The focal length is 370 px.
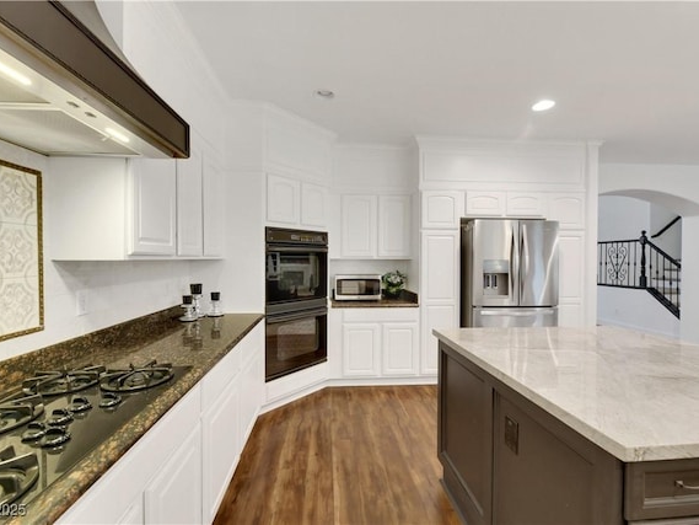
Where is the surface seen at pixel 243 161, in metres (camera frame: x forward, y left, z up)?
(3.13, 0.89, 0.85)

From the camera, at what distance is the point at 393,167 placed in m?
4.30

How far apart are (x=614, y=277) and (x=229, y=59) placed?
28.3ft

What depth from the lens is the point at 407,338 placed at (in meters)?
3.92

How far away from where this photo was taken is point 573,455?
111 cm

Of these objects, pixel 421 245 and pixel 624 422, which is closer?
pixel 624 422

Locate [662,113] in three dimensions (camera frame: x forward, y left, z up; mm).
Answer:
(3253, -2767, 1312)

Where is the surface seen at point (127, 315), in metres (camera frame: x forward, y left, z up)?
(2.11, 1.27, -0.30)

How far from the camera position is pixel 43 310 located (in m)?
1.53

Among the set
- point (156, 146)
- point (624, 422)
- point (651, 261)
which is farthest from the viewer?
point (651, 261)

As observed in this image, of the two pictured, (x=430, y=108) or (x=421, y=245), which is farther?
(x=421, y=245)

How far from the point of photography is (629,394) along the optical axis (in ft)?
4.00

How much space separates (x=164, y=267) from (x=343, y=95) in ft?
6.20

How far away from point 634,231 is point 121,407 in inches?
407

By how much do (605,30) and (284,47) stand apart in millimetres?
1847

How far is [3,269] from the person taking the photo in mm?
1341

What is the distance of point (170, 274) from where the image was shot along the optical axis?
2.70 meters

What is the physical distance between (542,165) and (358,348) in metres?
2.84

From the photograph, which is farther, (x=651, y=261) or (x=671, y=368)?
(x=651, y=261)

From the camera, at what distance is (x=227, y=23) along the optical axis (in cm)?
205

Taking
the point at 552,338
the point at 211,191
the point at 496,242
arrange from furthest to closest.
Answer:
the point at 496,242, the point at 211,191, the point at 552,338

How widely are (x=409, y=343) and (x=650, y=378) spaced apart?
2.63 metres

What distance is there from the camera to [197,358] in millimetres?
1672
